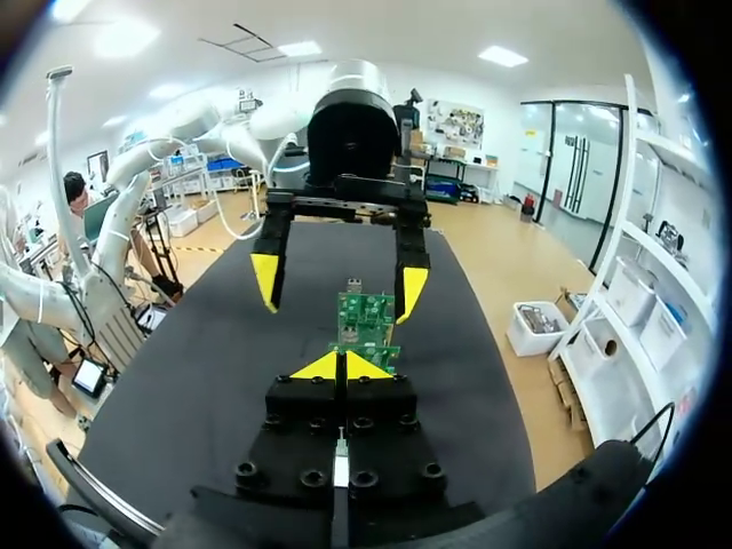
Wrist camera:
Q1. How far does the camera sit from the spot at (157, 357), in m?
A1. It's roughly 0.323 m from the lens.

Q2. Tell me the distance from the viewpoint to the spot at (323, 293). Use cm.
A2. I'd estimate 51.1 cm.

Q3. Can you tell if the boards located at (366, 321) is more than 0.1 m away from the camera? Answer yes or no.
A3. yes

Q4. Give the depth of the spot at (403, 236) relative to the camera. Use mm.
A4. About 184 mm from the camera.

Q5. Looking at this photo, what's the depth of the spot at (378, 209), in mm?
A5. 203 mm.

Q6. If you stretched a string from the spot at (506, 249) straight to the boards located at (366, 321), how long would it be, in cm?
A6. 268.3 cm

